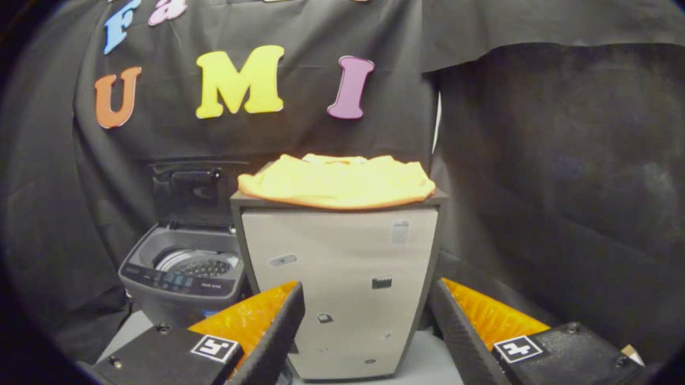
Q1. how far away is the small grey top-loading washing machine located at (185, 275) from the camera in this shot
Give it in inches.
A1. It's 21in away.

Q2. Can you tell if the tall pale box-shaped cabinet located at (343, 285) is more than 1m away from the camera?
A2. nope

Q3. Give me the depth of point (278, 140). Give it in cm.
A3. The depth is 99cm.

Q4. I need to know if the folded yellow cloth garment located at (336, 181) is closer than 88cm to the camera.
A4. yep

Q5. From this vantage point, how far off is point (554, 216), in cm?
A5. Close to 44cm.

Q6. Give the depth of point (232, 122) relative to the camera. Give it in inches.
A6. Its depth is about 36in.

